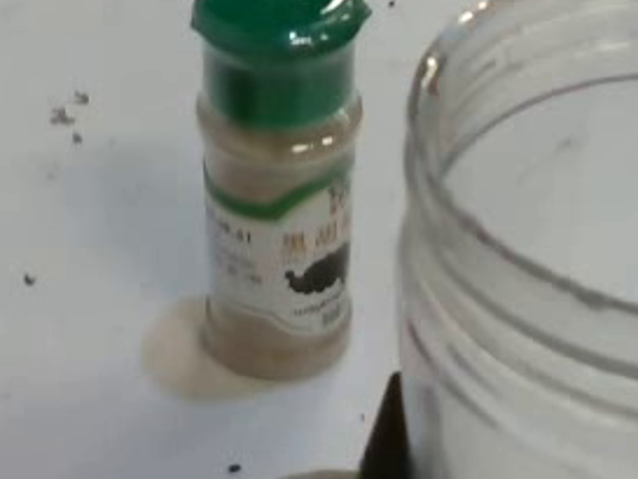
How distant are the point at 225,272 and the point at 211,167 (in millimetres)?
30

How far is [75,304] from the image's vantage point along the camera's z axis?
1.242ft

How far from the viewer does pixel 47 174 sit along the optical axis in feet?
1.370

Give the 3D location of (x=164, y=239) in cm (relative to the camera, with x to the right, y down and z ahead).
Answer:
(-4.3, 0.0, 39.7)

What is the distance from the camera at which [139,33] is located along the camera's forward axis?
47.1 cm

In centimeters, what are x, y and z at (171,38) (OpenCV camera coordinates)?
(-4.9, -6.7, 46.9)

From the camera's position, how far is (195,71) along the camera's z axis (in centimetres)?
45.4

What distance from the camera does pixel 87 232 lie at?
15.71 inches

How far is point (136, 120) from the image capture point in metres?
0.436

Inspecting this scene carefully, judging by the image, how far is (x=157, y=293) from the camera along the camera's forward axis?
1.250ft

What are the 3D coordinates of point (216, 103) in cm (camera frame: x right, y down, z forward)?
(-2.2, -3.0, 30.6)

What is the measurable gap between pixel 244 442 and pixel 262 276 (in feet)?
0.137

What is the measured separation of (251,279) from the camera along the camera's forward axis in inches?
13.17

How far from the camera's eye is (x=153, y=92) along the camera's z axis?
0.446 meters

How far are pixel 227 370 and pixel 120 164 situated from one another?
9.0cm

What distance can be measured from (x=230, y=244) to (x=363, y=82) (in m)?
0.134
